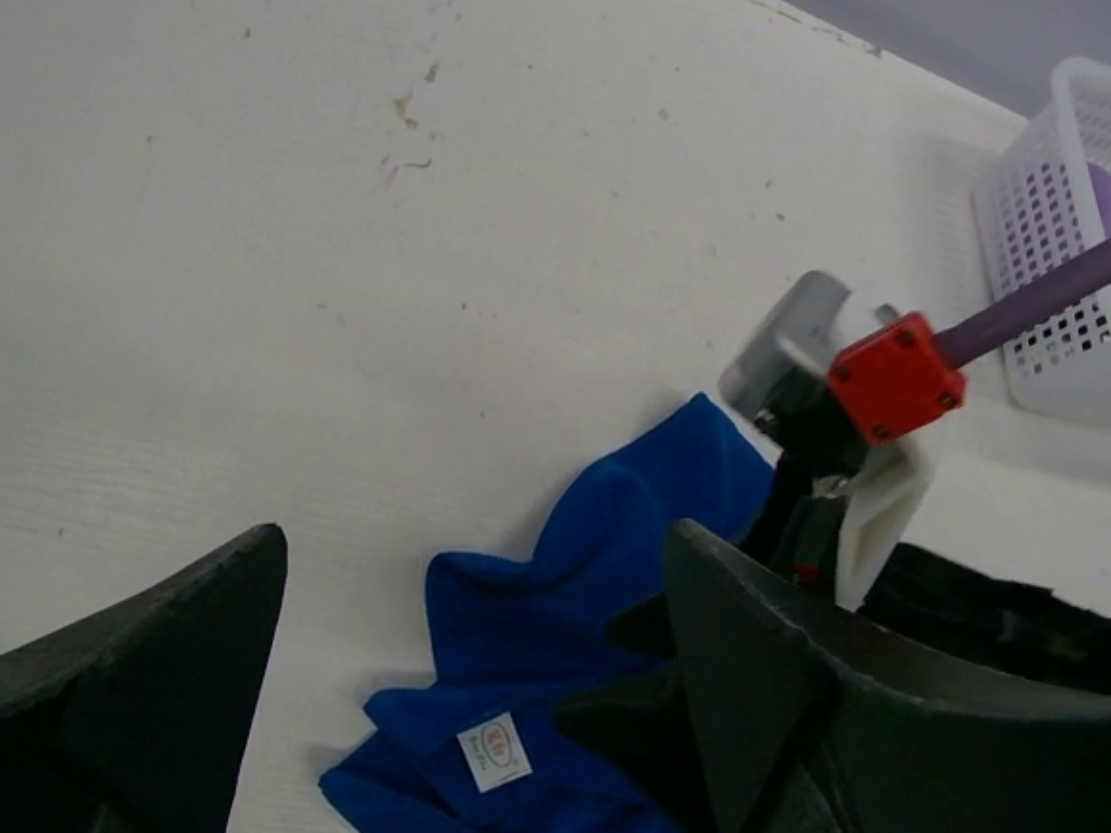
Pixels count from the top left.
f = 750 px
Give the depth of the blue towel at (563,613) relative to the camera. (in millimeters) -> 368 mm
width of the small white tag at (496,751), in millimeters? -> 25 mm
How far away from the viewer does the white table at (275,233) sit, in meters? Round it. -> 0.39 m
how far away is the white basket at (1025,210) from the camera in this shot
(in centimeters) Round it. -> 53 cm
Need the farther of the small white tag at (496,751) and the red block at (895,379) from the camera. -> The small white tag
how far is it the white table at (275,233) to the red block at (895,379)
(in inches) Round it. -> 13 in
